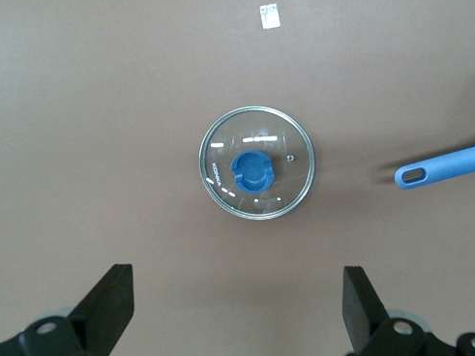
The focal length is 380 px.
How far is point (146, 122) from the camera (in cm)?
56.9
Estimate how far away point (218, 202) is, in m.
0.57
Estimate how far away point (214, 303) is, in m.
0.61
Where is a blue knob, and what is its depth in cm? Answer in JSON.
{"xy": [252, 167], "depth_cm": 52.1}
